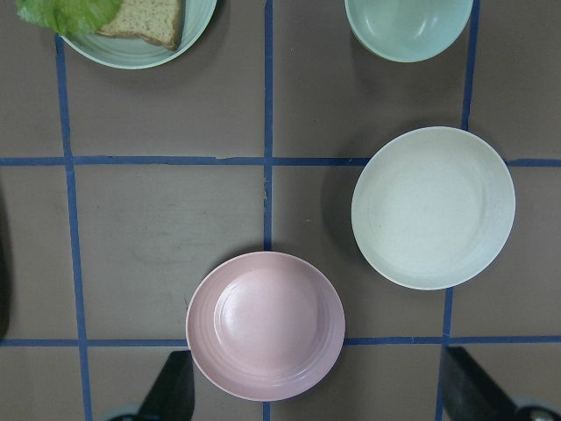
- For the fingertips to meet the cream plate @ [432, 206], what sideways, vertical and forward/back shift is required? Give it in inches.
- 6.8 in to the right, 1.0 in up, 14.2 in forward
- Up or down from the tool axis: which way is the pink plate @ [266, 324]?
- down
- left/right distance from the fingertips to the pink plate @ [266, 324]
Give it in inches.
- 1.4 in to the left
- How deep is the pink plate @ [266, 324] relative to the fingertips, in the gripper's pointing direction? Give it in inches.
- ~14.4 in
